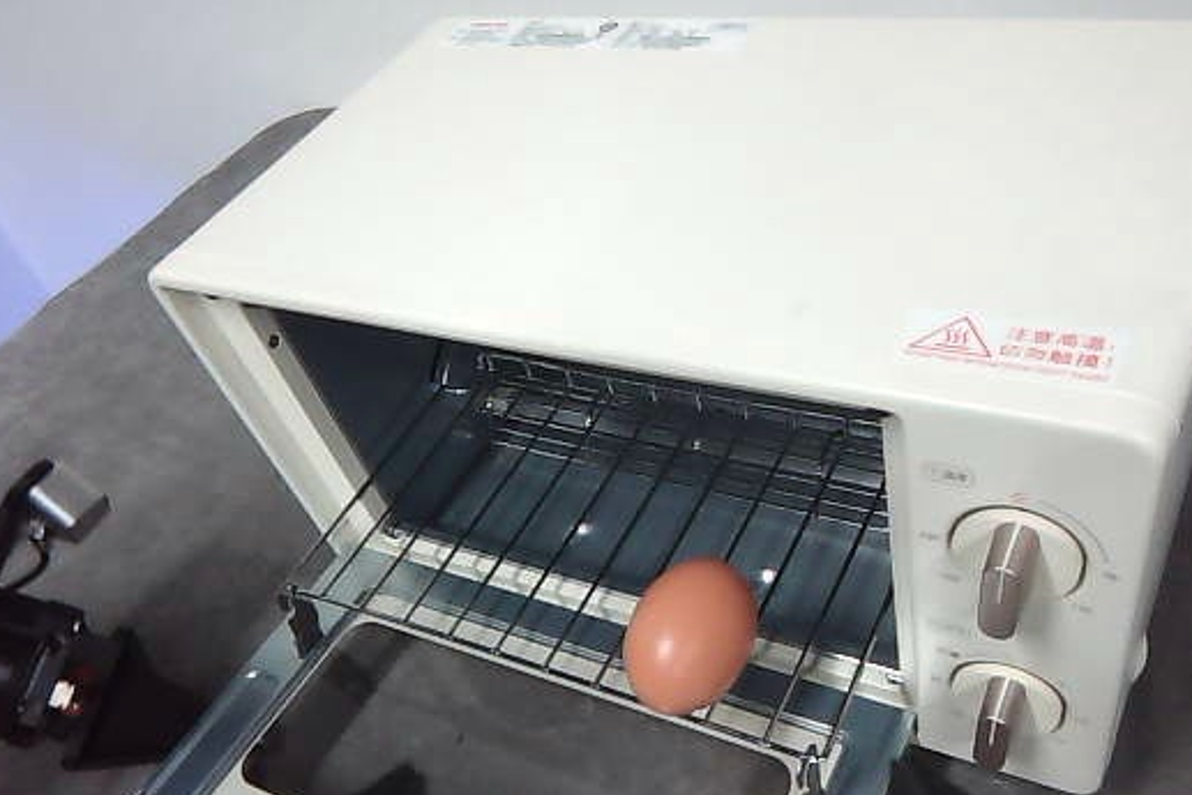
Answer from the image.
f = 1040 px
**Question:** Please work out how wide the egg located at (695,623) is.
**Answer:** 0.045 meters

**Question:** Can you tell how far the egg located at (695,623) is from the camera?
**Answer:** 0.367 meters

